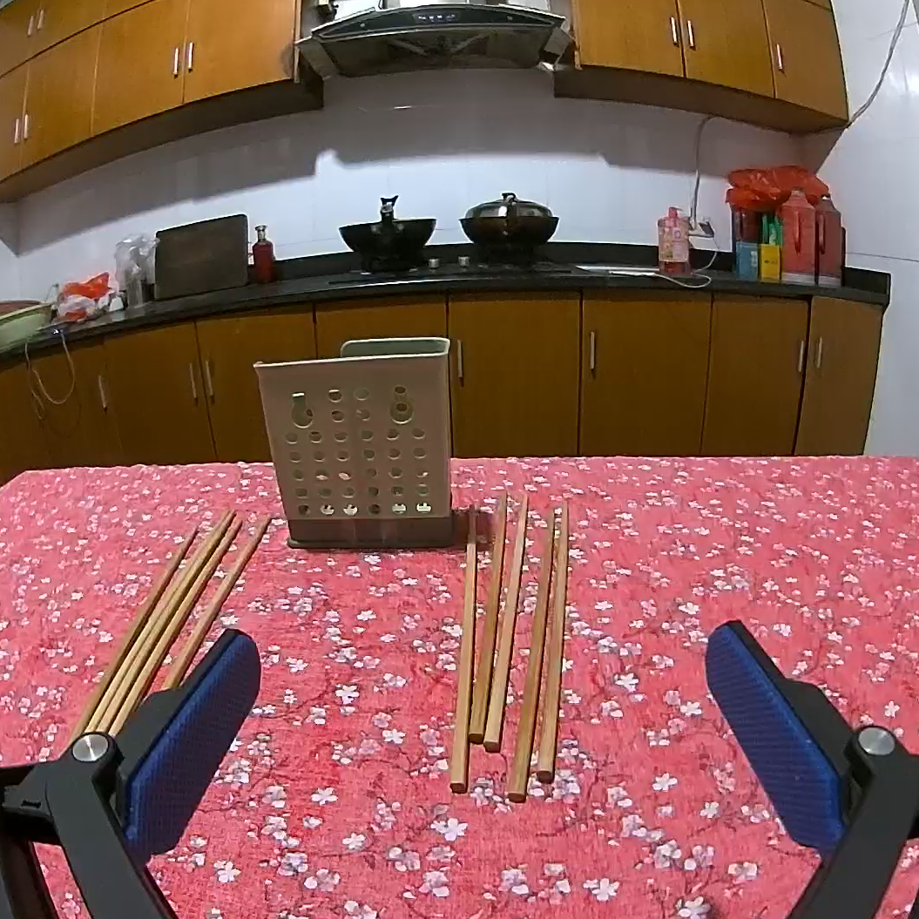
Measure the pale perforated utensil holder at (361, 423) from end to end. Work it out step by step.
Actual size ≈ 15.4 cm
Endpoints: (352, 341), (357, 547)
Size in pixels = √((357 - 352)² + (547 - 341)²) = 206 px
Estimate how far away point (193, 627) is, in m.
0.295
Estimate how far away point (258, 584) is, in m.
0.343
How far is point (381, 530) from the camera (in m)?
0.386
